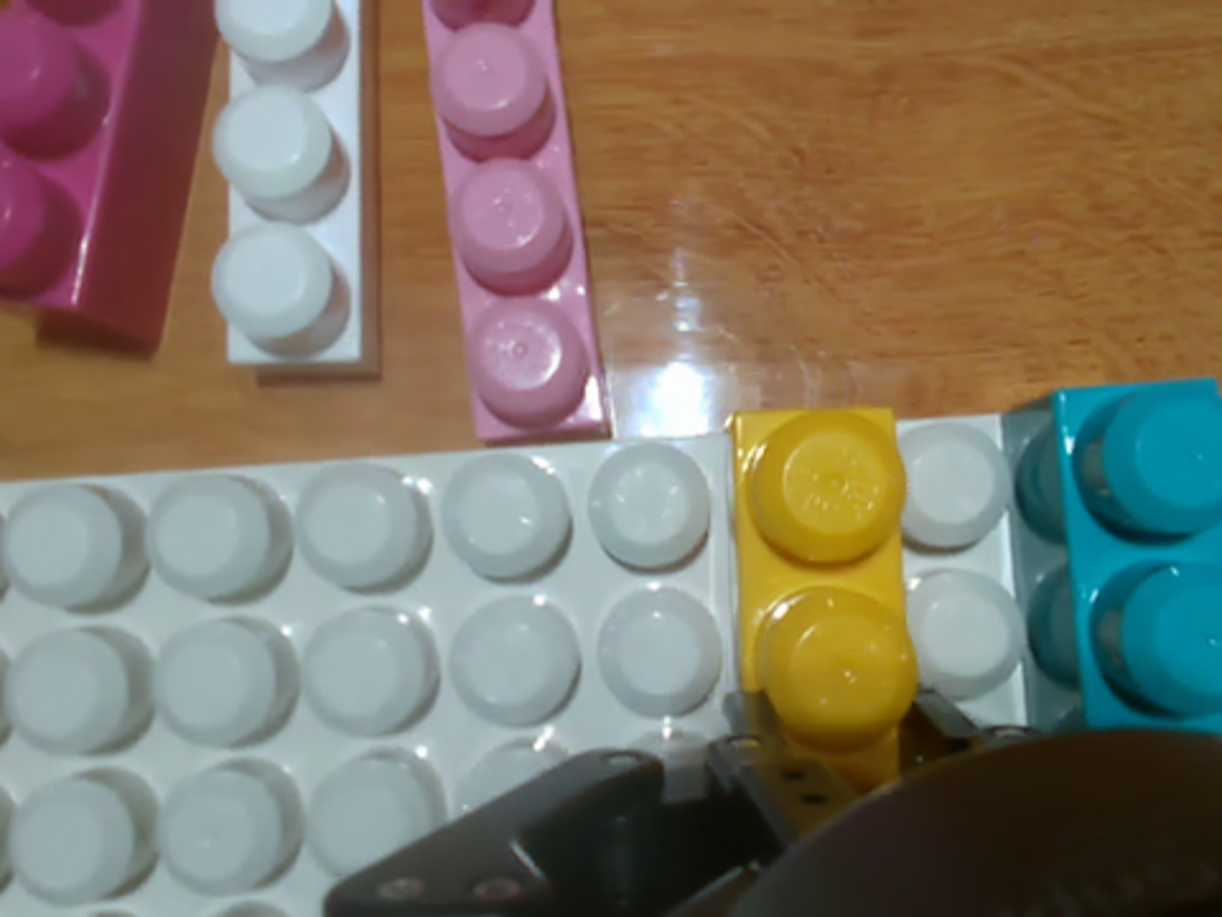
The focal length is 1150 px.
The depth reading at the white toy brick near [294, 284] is 253 millimetres.
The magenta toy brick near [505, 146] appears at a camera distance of 263 millimetres.
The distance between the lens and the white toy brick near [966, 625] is 242 millimetres.
